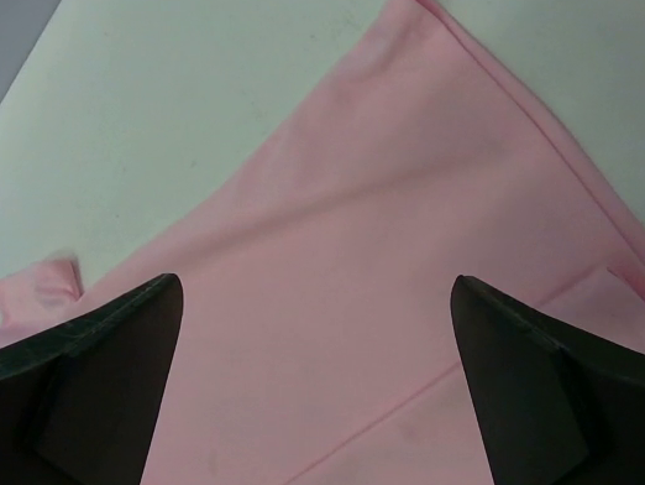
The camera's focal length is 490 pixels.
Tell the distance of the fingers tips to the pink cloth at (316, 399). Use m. 0.158 m
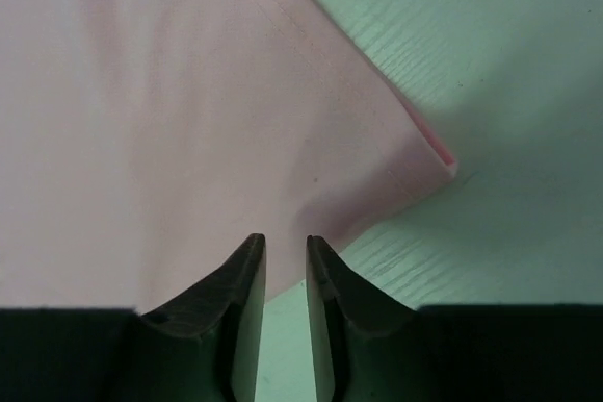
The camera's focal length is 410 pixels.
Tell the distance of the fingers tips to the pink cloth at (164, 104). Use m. 0.082 m
